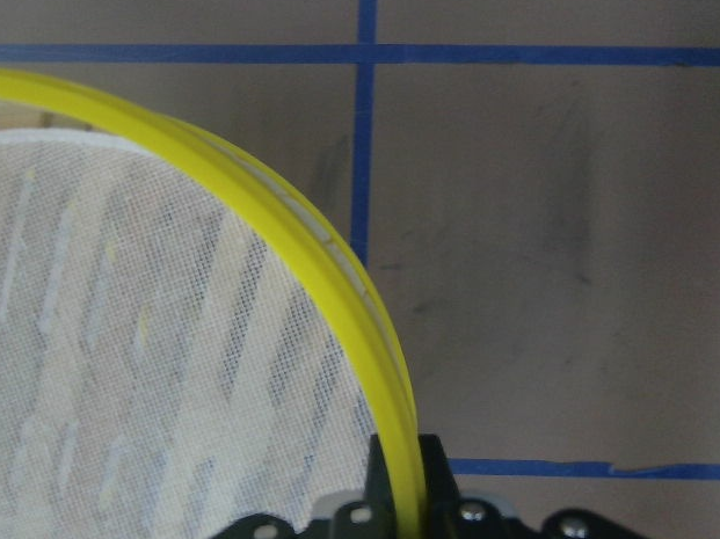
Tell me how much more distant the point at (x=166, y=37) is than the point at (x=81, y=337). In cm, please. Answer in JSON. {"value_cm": 13.9}
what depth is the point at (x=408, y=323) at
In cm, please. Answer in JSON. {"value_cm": 31.0}
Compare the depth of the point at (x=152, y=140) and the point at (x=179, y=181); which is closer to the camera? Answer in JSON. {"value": "point at (x=152, y=140)"}
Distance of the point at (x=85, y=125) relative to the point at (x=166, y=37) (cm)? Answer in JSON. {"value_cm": 18.3}
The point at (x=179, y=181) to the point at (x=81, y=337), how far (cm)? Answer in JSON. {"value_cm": 5.7}
